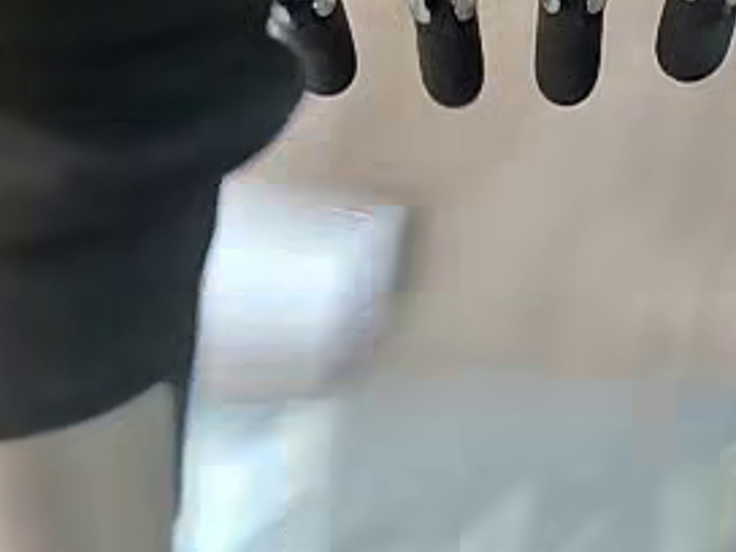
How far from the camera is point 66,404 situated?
7.1 cm

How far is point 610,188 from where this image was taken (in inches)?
32.05

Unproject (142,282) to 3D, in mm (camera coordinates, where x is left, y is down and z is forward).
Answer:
(17, 0, 71)

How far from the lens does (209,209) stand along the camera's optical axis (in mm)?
75

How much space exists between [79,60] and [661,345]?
0.753m

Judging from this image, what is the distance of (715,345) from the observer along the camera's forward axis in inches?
27.88

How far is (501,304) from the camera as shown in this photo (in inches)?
33.39

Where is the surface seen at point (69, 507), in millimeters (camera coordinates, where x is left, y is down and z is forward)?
(24, 19, 75)

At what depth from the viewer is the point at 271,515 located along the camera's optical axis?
364 millimetres

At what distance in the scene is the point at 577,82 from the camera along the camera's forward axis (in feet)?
0.537

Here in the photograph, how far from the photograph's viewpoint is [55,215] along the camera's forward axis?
0.063 metres

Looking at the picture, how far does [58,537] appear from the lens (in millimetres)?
77

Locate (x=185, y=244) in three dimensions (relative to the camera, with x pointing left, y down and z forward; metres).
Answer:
(0.015, -0.003, 0.073)
